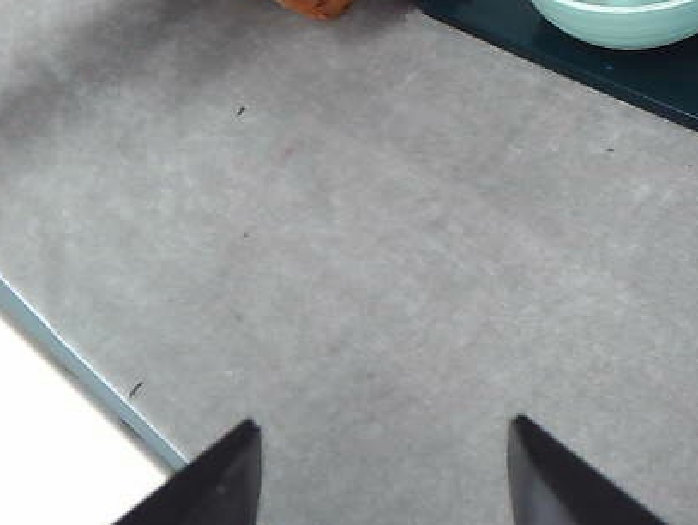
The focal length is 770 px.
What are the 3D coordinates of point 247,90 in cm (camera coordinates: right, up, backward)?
(-5.6, 9.6, -43.2)

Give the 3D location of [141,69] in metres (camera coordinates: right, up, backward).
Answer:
(-0.123, 0.115, -0.467)

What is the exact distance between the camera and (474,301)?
0.34 meters

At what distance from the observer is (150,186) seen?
1.407 ft

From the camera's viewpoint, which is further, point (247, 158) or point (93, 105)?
point (93, 105)

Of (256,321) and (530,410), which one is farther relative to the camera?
(256,321)

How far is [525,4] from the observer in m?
0.39

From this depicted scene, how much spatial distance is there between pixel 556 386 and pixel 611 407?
0.074 ft

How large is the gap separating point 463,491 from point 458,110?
0.18 meters

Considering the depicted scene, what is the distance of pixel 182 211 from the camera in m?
0.41

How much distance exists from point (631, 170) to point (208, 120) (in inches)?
8.96

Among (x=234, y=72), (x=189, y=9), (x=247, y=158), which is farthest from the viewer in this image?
(x=189, y=9)

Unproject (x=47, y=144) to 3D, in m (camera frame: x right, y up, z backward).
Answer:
(-0.179, 0.070, -0.468)

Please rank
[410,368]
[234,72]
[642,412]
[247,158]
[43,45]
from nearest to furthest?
1. [642,412]
2. [410,368]
3. [247,158]
4. [234,72]
5. [43,45]

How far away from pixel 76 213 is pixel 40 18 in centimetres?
16.3

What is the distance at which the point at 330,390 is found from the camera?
345 millimetres

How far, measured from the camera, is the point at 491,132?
36.9 cm

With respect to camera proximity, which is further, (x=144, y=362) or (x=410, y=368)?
(x=144, y=362)

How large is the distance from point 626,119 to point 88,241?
0.28m

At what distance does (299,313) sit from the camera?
0.37 metres

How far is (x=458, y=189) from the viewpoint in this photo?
1.189 feet

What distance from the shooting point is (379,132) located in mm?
390

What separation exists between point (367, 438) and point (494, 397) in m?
0.06
